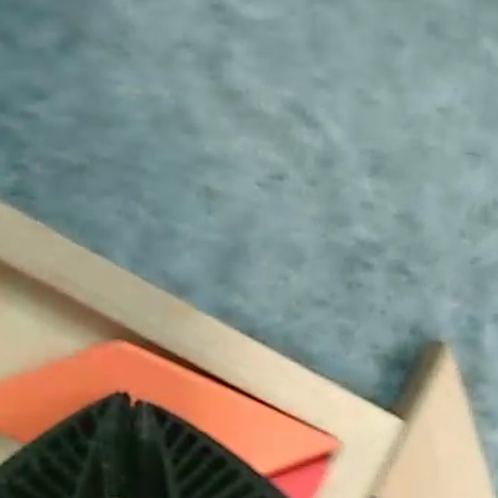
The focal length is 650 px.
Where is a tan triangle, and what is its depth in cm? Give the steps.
Position in the image: (436, 481)
Edge pixels: (383, 481), (483, 452)
Apparent size = √((483 − 383)² + (481 − 452)²) = 104 px
Actual size ≈ 2.1 cm
Depth = focal length × actual size / apparent size = 650 × 2.1 / 104 = 13.1 cm
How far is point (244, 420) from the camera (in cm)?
12.6
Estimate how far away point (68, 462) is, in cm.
10.5
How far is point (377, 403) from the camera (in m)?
0.138
